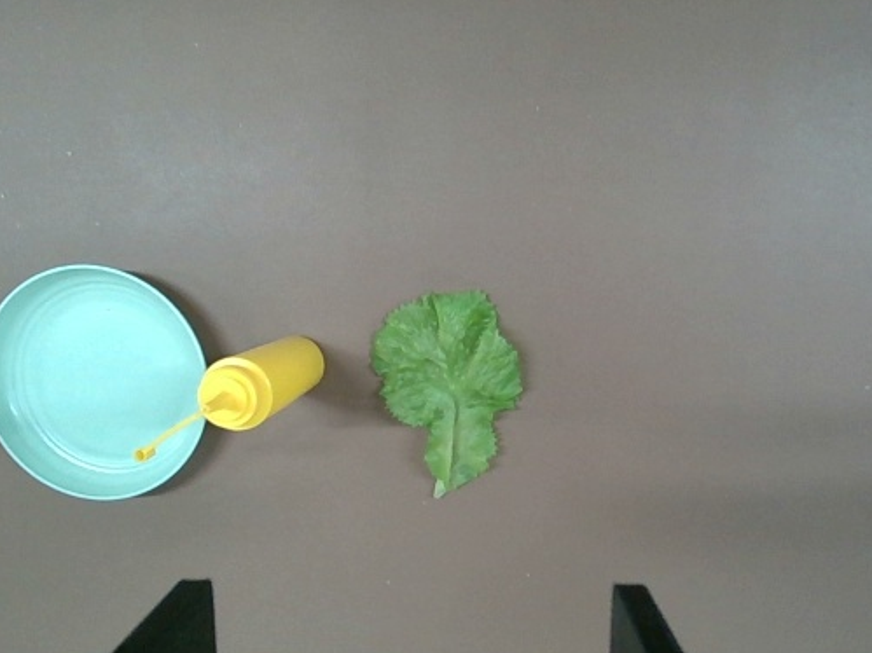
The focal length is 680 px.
Question: Determine the lateral and vertical displacement of the end effector required to align it with the yellow bottle in the gripper's frame.
Answer: Left 118 mm; up 11 mm

Question: Up or down from the gripper's aim in the wrist cam: how far to the green lettuce leaf?
Answer: Up 12 mm

Question: how far ahead of the gripper tips is the green lettuce leaf along its axis
Answer: 384 mm

Question: how far forward must the claw go to be level with the yellow bottle
Answer: 260 mm

